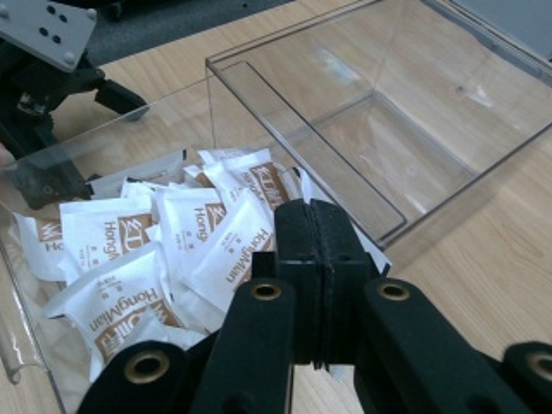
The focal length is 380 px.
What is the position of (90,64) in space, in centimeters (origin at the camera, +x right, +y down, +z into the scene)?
(-15.5, -11.9, 31.0)

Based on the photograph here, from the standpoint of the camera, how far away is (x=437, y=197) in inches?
12.55

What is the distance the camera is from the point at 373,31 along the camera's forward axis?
0.308 metres

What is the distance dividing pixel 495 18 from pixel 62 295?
5.512 feet

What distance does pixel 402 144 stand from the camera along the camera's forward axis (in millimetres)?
349

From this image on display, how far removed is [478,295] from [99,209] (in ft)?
0.870

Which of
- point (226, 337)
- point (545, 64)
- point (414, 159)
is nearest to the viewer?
point (226, 337)

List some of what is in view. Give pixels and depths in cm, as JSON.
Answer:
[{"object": "sachets", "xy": [168, 250], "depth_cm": 20.5}]

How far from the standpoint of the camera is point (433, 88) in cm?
33.0

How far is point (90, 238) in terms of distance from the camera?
0.207 metres

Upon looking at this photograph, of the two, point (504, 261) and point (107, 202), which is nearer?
point (107, 202)

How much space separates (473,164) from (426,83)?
0.277ft

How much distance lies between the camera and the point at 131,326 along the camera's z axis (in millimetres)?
184

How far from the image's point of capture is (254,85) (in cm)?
22.4

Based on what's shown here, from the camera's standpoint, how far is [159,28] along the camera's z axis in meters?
1.364

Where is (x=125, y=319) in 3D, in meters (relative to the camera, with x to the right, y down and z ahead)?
(-0.075, 0.056, 0.186)

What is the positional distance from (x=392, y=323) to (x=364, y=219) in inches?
4.65
